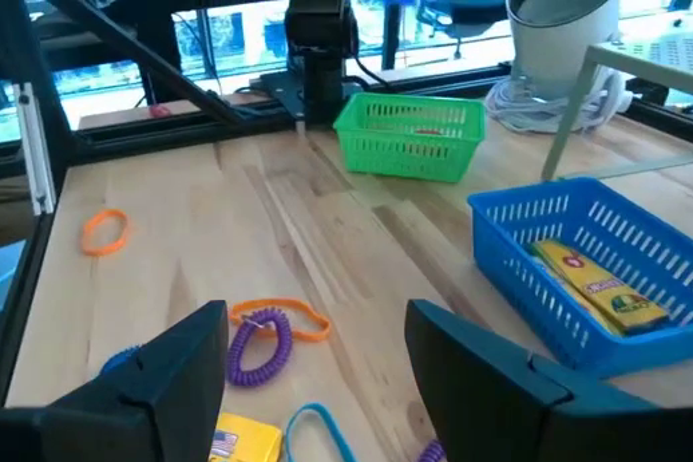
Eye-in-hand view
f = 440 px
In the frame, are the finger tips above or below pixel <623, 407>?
above
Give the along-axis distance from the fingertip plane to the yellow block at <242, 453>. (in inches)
roughly 3.2 in
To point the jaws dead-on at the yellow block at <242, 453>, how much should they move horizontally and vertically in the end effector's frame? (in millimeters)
left by 33 mm, down by 133 mm
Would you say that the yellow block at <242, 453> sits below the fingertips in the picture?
yes
